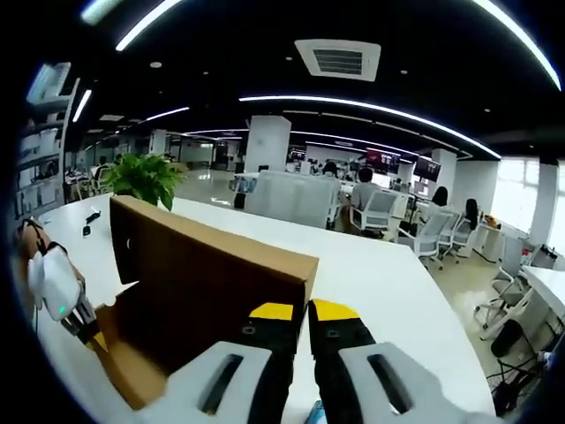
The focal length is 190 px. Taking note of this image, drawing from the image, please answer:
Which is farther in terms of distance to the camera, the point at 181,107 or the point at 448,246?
the point at 181,107

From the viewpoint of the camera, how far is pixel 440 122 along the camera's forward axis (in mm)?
2674

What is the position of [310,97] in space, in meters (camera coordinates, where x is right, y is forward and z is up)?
(0.281, 3.122, 2.316)

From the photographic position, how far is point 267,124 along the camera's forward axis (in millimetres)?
4914

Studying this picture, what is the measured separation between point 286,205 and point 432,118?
12.586 ft

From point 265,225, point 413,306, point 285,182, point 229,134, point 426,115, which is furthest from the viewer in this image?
point 229,134

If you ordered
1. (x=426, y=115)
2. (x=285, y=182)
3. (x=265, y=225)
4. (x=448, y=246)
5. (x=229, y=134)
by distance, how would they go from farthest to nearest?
(x=229, y=134) → (x=426, y=115) → (x=448, y=246) → (x=285, y=182) → (x=265, y=225)

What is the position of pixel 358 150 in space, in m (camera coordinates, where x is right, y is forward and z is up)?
(1.778, 4.834, 1.837)

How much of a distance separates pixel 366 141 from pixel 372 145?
0.23m

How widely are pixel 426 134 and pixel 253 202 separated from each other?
508.4 centimetres

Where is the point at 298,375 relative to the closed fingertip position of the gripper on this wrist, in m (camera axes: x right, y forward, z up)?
(-0.007, 0.097, -0.212)

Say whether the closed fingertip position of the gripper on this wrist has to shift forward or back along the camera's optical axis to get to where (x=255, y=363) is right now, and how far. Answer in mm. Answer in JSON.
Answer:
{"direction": "back", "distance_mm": 80}

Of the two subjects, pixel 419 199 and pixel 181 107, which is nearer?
pixel 419 199

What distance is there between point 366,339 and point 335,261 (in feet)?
1.96

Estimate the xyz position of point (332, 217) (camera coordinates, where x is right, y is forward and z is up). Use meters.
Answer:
(0.542, 2.737, -0.033)

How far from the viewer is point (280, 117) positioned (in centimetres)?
487.0

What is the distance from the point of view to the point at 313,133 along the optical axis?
16.116ft

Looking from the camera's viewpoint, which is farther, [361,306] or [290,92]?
[290,92]

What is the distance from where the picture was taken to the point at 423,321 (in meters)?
0.34

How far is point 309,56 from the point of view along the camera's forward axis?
1.77 meters

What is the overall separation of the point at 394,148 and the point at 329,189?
193.75 inches

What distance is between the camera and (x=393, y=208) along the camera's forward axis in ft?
7.86

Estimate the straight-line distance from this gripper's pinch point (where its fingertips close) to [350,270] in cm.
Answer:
51.1

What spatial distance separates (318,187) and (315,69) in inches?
87.93

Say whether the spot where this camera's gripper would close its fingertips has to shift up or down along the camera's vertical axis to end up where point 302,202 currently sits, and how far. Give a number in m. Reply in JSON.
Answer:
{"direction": "up", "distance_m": 0.127}

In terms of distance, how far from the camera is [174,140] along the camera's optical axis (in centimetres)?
479.4

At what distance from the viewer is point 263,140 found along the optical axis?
503.5 centimetres
